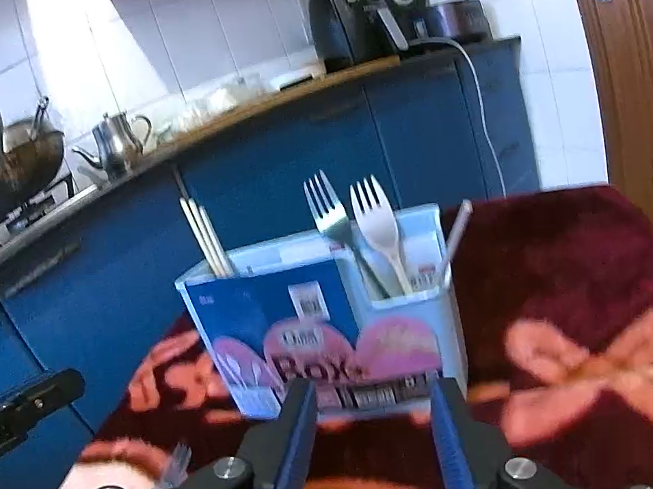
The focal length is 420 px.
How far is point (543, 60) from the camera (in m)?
1.236
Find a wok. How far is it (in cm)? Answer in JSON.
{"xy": [26, 156], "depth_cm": 53.9}
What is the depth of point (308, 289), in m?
0.245
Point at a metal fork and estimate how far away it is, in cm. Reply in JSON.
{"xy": [334, 224], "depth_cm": 28.4}
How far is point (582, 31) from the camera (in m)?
1.071
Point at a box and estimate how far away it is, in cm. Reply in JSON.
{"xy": [295, 310], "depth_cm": 25.2}
